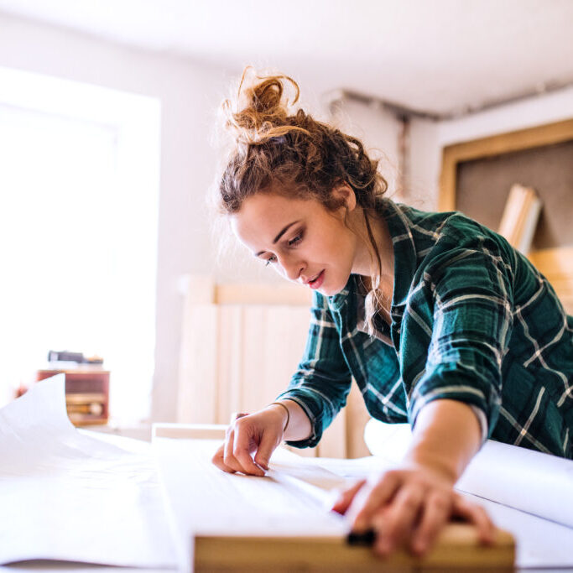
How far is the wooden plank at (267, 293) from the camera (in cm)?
208.8
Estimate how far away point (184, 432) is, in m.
1.132
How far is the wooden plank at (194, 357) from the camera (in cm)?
198.6
